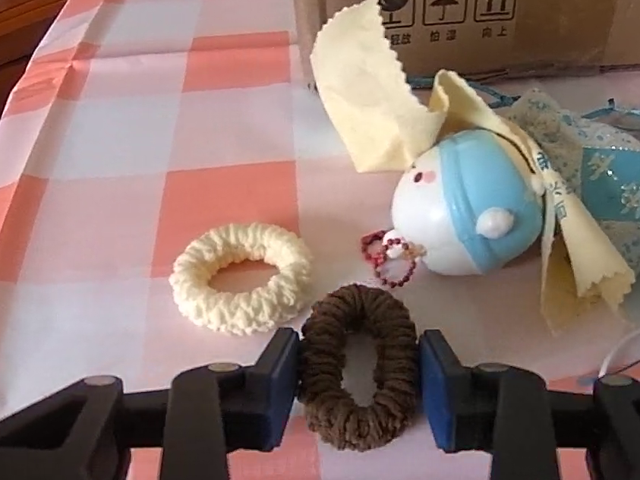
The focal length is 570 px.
Input: Width of the cream scrunchie @ (275,302) please. I need it in centimetres. Round it.
Output: Something like 5 cm.
Input: closer one? the brown knitted scrunchie @ (343,422) / the cream scrunchie @ (275,302)
Output: The brown knitted scrunchie is nearer.
